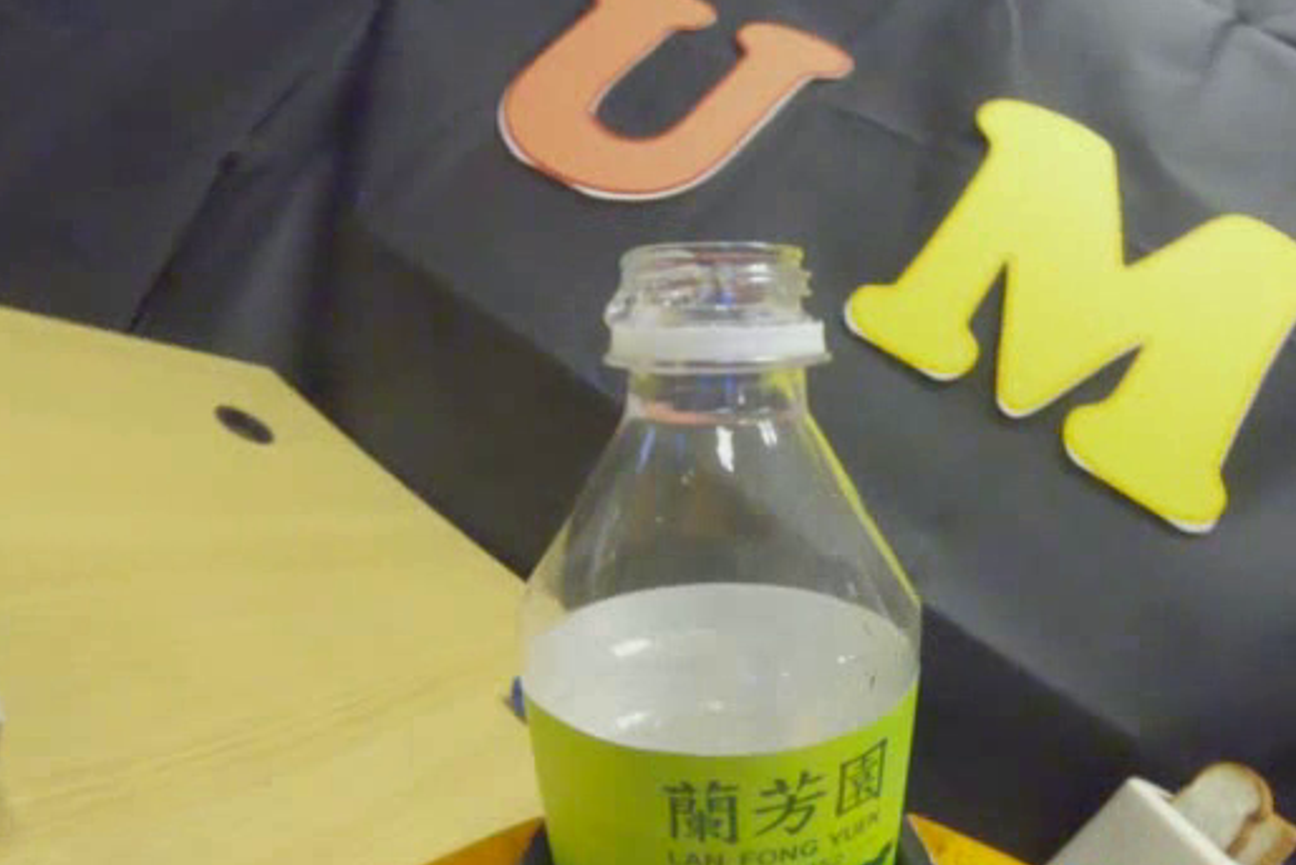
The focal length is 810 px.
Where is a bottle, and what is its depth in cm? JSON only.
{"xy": [719, 601], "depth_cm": 9.3}
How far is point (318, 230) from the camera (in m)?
0.767
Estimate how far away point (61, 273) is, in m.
0.564
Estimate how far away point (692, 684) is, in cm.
9.0
